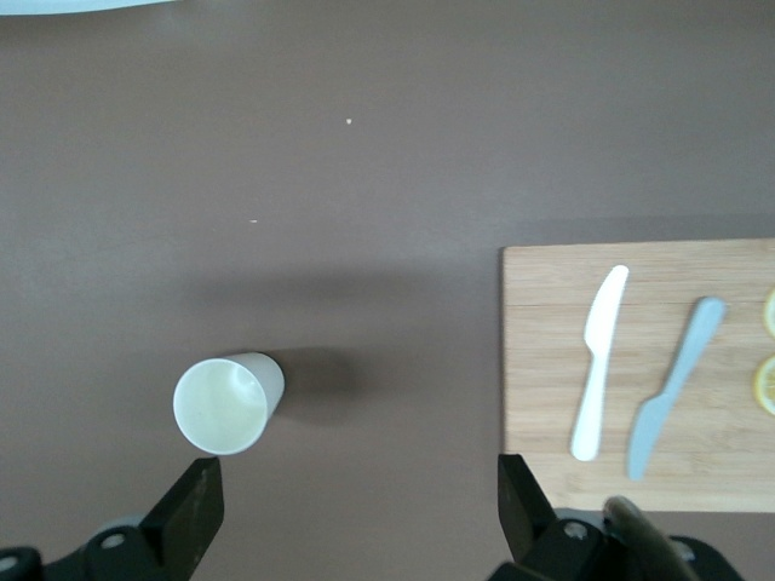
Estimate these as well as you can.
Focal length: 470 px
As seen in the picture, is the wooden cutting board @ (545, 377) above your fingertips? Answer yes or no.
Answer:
Yes
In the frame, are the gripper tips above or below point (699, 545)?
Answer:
Above
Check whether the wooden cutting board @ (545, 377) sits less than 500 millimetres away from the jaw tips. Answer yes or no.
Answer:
Yes
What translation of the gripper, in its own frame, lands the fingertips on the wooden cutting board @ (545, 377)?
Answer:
Right 149 millimetres / down 43 millimetres / forward 242 millimetres
